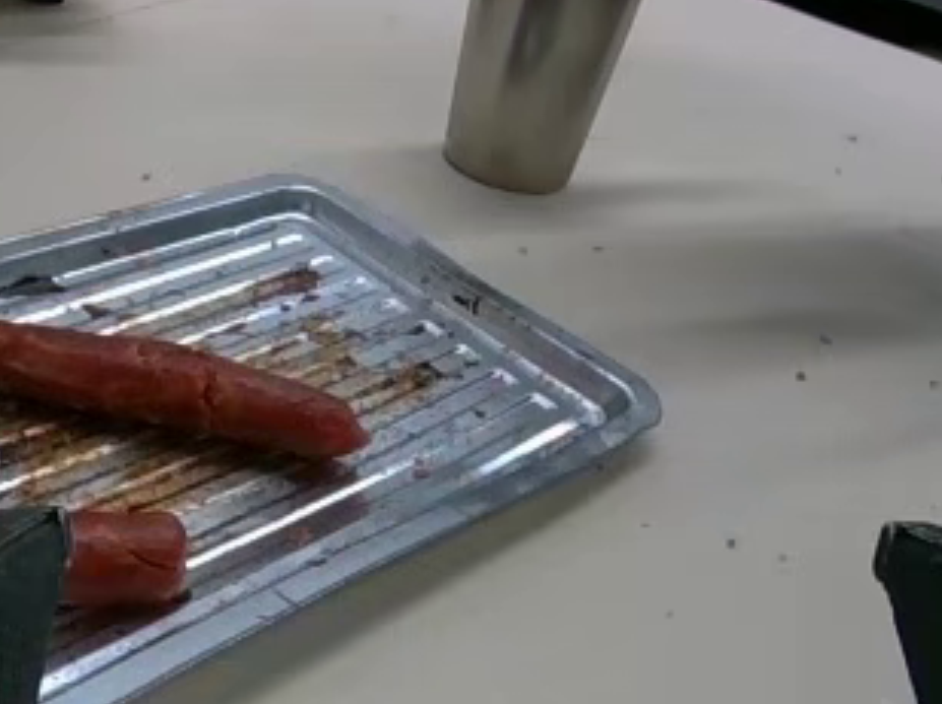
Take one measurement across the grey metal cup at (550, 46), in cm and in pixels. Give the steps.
True size ≈ 5.0 cm
Edges: (464, 32), (614, 57)
Size in the image = √((614 - 464)² + (57 - 32)²) = 152 px
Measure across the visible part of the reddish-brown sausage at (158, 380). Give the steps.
True size ≈ 1.8 cm
Edges: (150, 421), (167, 341)
Size in the image = √((167 - 150)² + (421 - 341)²) = 82 px
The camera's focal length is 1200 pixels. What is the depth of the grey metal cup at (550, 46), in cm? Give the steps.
Depth = focal length × true size / size in the image = 1200 × 5.0 / 152 = 39.5 cm
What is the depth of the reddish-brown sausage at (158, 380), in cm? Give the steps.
Depth = focal length × true size / size in the image = 1200 × 1.8 / 82 = 26.3 cm
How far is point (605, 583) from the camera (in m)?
0.254
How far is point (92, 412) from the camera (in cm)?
25.9
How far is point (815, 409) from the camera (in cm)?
33.5
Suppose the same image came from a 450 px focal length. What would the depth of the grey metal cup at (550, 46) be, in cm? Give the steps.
Depth = focal length × true size / size in the image = 450 × 5.0 / 152 = 14.8 cm
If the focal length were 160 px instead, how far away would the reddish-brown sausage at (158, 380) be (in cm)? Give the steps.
Depth = focal length × true size / size in the image = 160 × 1.8 / 82 = 3.5 cm
